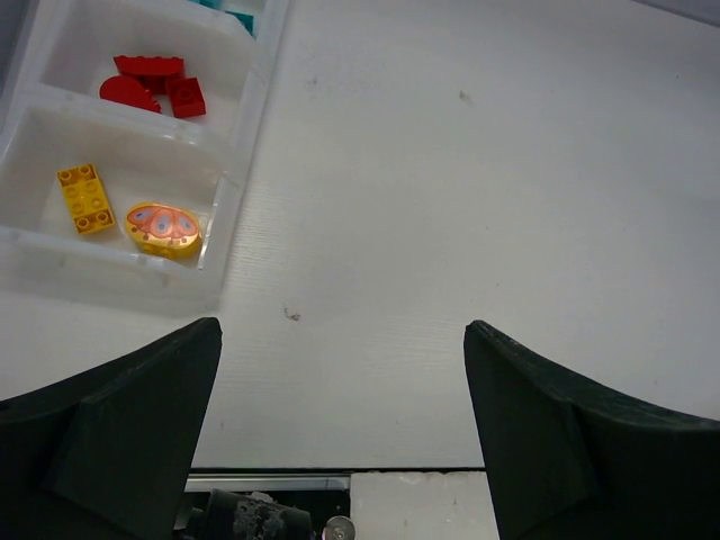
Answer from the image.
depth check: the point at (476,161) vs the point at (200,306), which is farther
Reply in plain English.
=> Given the point at (476,161) and the point at (200,306), the farther one from the lens is the point at (476,161).
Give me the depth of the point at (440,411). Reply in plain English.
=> Seen from the camera, the point at (440,411) lies at a depth of 446 mm.
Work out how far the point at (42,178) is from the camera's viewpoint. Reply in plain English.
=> The point at (42,178) appears at a camera distance of 385 mm.
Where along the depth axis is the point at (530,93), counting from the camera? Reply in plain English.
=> The point at (530,93) has a depth from the camera of 584 mm.
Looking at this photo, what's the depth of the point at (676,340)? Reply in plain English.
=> The point at (676,340) lies at roughly 546 mm from the camera.
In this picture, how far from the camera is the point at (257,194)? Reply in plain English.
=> Seen from the camera, the point at (257,194) lies at a depth of 452 mm.
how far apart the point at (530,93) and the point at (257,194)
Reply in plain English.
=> The actual distance between the point at (530,93) and the point at (257,194) is close to 394 mm.
